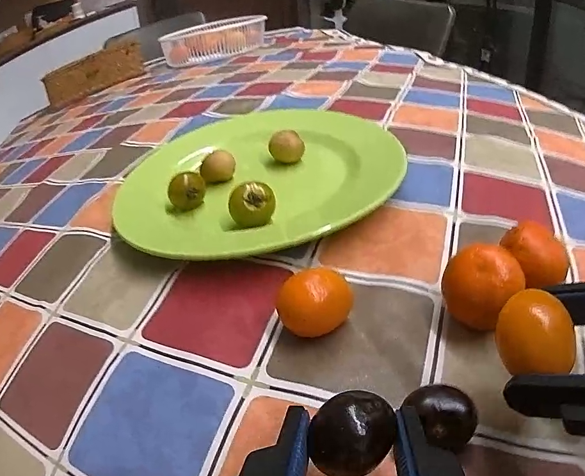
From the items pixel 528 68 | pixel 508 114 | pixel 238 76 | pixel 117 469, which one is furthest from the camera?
pixel 528 68

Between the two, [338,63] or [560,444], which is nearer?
[560,444]

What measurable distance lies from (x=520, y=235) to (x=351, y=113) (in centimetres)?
27.8

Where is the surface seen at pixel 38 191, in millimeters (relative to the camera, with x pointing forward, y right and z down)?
(399, -303, -71)

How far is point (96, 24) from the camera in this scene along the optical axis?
152.4 centimetres

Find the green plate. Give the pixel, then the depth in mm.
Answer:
[356, 184], 262 mm

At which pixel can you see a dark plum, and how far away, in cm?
[354,443], 9.6 cm

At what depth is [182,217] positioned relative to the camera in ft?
0.885

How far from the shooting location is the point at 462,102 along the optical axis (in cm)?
43.7

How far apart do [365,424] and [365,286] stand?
0.108 meters

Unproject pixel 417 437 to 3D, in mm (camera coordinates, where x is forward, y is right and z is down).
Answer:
(91, 33, 53)

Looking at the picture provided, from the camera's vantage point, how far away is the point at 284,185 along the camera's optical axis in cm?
28.7

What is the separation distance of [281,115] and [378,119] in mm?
100

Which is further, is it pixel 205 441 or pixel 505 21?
pixel 505 21

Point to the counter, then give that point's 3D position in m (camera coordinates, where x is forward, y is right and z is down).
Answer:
(151,427), at (0.151, -0.065, 0.079)

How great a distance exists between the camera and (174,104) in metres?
0.547

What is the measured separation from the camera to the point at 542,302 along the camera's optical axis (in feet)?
0.383

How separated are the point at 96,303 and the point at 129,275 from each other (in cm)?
2.8

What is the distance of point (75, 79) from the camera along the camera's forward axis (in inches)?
31.40

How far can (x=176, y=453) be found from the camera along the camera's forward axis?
0.140 metres
